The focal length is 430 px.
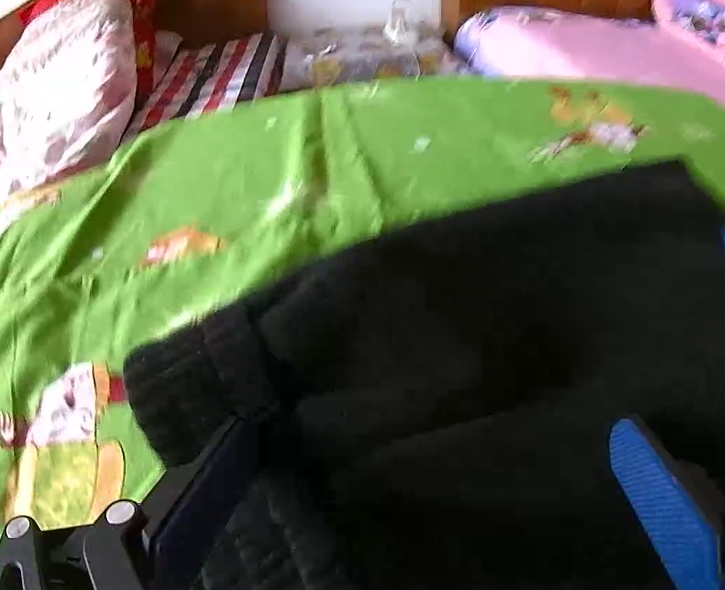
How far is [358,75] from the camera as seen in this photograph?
1.07m

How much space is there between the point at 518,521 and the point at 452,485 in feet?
0.07

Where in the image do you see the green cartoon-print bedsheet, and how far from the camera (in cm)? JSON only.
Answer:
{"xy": [227, 204], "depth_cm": 30.5}

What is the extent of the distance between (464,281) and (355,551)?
91 mm

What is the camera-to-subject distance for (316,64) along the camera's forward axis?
1.07m

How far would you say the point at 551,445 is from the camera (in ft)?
0.35

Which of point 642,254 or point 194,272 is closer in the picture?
point 642,254

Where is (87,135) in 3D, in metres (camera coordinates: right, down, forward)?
(-0.587, -0.323, 0.726)

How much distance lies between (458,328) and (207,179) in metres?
0.28

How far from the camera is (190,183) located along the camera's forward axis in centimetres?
33.4

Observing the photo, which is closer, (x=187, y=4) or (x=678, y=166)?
(x=678, y=166)

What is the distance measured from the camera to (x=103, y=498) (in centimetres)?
16.7

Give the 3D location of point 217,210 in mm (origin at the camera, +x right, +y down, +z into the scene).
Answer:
(-107, -61, 301)

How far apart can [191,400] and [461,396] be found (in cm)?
7.7

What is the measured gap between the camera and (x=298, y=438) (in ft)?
0.37

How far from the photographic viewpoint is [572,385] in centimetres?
12.4

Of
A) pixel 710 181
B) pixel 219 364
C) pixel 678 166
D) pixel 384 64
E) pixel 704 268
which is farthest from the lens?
pixel 384 64

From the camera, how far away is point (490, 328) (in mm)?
132
